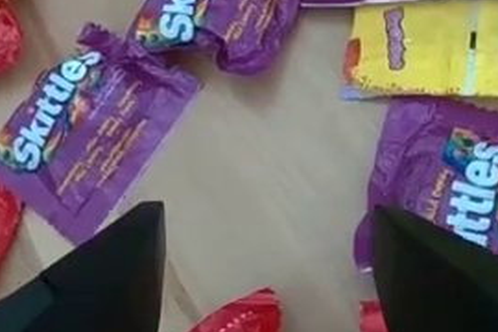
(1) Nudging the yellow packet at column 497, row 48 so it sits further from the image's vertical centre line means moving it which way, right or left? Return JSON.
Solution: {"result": "right"}
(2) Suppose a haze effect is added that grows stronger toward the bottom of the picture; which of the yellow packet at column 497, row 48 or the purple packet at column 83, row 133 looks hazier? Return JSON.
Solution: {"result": "the purple packet"}
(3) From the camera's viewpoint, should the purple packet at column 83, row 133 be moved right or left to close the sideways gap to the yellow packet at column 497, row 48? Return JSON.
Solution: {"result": "right"}
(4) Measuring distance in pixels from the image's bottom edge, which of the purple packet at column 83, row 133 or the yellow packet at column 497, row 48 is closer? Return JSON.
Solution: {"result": "the purple packet"}
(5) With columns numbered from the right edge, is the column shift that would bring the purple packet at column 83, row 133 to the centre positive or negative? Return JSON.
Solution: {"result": "negative"}
